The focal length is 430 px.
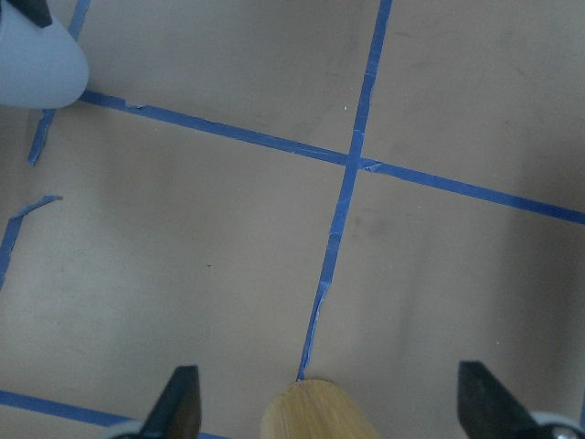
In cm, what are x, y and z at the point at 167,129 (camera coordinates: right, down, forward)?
(-10.1, -7.2, 34.1)

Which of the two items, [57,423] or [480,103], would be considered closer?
[57,423]

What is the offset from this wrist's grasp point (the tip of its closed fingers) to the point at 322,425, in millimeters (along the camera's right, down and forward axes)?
(4, 59, 81)

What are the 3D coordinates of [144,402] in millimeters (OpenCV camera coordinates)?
(-114, 140, 323)

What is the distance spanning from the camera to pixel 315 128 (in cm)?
35.0

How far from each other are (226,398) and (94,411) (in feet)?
0.324

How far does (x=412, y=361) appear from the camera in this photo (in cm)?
34.1

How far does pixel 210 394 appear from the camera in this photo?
1.074 feet

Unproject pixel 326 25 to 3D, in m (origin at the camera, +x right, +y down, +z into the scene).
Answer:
(0.027, -0.164, 0.358)

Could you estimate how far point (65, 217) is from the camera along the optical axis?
1.081 ft

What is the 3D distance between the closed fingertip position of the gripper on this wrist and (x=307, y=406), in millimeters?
131

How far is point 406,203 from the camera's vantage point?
0.351 meters

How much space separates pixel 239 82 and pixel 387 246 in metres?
0.180

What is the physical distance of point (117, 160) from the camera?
1.102 feet

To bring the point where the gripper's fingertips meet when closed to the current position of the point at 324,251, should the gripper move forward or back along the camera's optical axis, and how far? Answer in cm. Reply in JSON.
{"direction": "forward", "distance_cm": 18.3}

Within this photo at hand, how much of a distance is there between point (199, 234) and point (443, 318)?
0.208m

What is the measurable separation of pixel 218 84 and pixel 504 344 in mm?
316

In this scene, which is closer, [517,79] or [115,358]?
[115,358]

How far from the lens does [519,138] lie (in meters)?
0.363

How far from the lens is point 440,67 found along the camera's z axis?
1.191 ft

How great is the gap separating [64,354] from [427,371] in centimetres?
28.3

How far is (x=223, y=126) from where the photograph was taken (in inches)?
13.56

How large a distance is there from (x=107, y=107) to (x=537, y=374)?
41.0 centimetres

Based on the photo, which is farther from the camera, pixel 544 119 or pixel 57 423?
pixel 544 119

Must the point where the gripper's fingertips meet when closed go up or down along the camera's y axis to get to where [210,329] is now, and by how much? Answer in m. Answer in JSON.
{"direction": "down", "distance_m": 0.028}
